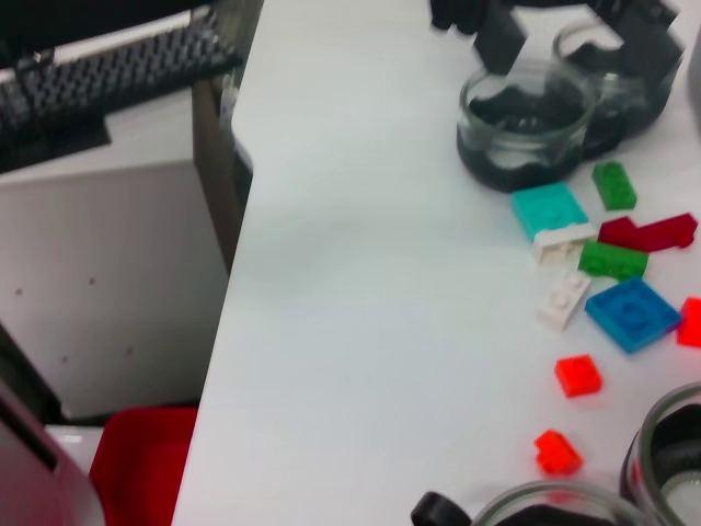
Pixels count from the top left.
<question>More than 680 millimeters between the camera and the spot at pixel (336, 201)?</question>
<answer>no</answer>
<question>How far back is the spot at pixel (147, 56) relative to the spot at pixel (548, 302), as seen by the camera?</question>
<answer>539 millimeters</answer>
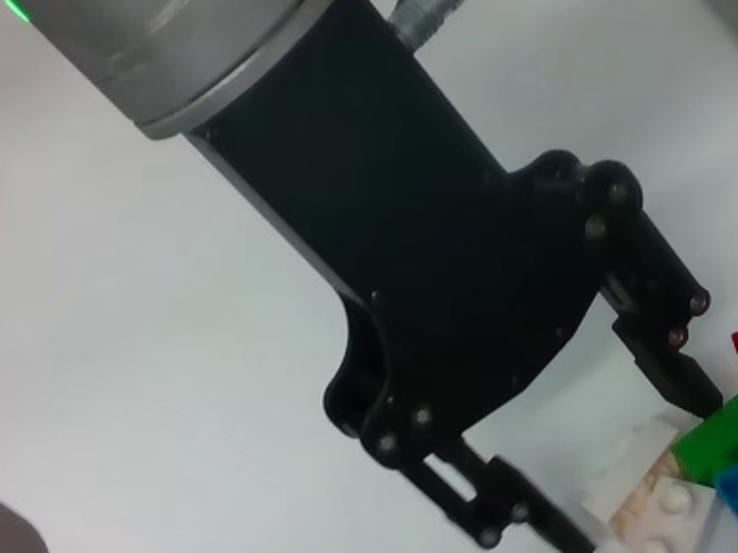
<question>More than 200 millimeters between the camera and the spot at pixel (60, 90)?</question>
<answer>yes</answer>
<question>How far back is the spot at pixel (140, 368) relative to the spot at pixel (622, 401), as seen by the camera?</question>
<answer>100 millimeters</answer>
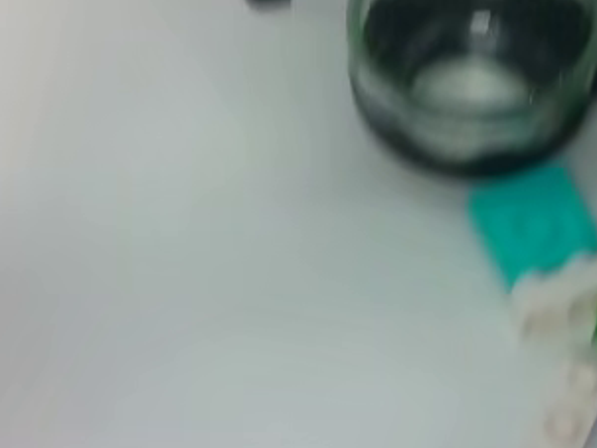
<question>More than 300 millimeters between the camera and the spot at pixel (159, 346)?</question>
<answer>yes</answer>
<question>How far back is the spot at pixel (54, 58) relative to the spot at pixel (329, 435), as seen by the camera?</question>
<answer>81 millimeters</answer>
